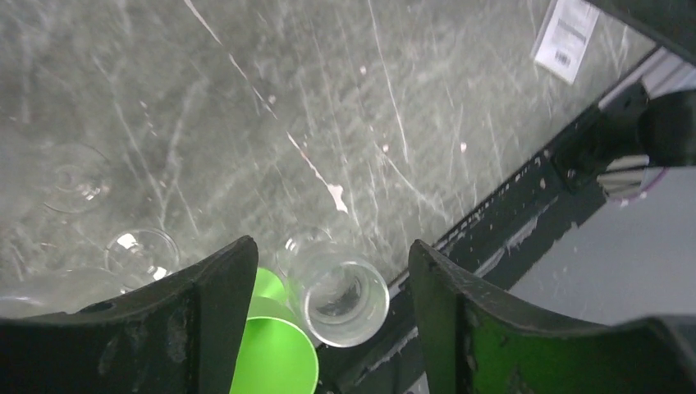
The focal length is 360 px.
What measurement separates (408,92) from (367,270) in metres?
0.266

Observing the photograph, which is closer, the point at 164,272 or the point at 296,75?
the point at 164,272

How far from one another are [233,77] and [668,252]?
68.7cm

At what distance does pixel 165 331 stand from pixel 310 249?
333 millimetres

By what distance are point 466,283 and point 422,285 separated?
29 mm

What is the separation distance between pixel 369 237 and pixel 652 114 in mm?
361

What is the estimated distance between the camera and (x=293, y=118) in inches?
15.50

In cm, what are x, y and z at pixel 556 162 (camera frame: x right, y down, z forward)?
(29.0, -5.0, 48.7)

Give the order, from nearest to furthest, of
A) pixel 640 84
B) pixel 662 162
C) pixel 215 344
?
pixel 215 344, pixel 662 162, pixel 640 84

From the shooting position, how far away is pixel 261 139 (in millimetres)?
385

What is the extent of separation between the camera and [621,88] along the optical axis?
0.516 m

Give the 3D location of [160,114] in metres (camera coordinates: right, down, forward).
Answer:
(-0.190, -0.086, 0.358)

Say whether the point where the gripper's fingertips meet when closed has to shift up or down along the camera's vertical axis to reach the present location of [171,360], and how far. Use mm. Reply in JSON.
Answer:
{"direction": "down", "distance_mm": 17}

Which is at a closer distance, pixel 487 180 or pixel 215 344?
pixel 215 344

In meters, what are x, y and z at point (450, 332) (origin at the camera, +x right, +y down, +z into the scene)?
(0.026, 0.033, 0.088)

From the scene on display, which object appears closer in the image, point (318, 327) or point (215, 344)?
point (215, 344)

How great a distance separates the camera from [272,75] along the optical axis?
1.266 feet

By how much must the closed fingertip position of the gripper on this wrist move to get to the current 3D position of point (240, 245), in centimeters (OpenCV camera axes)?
(-3.2, -0.1, -2.2)

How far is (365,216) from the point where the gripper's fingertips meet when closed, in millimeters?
273

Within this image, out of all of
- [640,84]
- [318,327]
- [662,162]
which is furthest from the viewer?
[640,84]

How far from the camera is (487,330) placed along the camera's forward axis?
0.066 meters

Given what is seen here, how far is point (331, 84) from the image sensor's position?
40.4 cm

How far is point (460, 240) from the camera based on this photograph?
0.456 metres

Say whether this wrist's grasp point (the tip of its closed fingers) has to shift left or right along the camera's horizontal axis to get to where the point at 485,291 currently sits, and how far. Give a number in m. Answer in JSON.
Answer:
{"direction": "right", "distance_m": 0.041}

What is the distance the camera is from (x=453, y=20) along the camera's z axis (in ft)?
1.449

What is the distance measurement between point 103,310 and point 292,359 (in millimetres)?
213

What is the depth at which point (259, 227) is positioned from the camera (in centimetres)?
38.9
